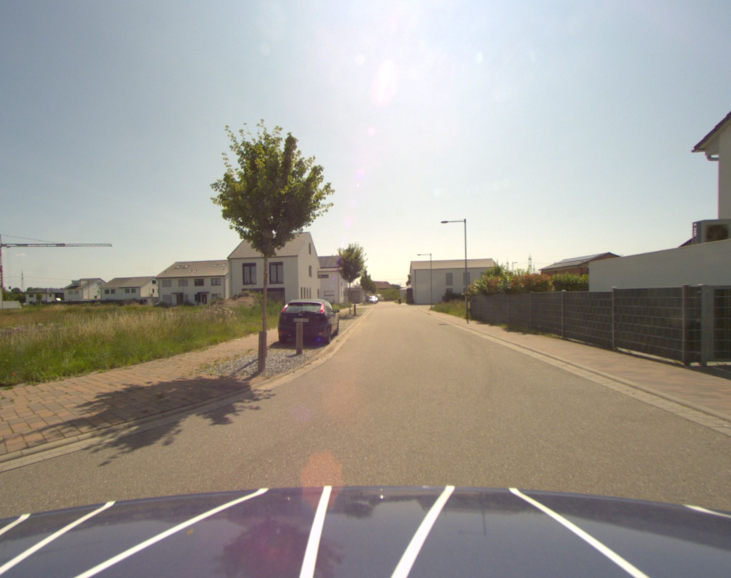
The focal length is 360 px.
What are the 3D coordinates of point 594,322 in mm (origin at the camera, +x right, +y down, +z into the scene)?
(5974, 913, 10255)

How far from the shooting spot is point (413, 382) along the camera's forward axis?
7080 millimetres

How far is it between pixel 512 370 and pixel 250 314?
20.5 meters

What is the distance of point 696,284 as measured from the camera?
919 cm

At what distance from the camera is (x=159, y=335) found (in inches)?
415

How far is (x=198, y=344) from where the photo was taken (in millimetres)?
10770

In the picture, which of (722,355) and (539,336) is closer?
(722,355)

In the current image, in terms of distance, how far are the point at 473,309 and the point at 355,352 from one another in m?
14.5

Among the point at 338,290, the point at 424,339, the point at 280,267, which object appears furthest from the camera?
the point at 338,290

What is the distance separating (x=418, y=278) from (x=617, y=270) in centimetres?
5289

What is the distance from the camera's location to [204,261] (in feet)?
234

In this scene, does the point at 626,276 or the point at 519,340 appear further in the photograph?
the point at 519,340

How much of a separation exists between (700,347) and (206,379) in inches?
365

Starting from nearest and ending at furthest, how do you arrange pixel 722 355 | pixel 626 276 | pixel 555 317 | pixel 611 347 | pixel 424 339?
1. pixel 722 355
2. pixel 611 347
3. pixel 626 276
4. pixel 555 317
5. pixel 424 339

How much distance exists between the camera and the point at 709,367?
723 centimetres

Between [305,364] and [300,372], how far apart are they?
65 centimetres

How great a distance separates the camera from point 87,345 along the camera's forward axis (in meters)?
8.57

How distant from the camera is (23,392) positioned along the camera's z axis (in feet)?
19.0

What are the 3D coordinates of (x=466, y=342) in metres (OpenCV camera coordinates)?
(3.40, 1.84, 12.85)

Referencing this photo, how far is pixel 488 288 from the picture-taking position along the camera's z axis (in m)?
19.4

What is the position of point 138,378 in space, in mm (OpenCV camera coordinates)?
(-4825, 1880, 7106)

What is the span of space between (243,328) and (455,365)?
1101 cm

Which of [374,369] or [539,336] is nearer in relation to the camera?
[374,369]
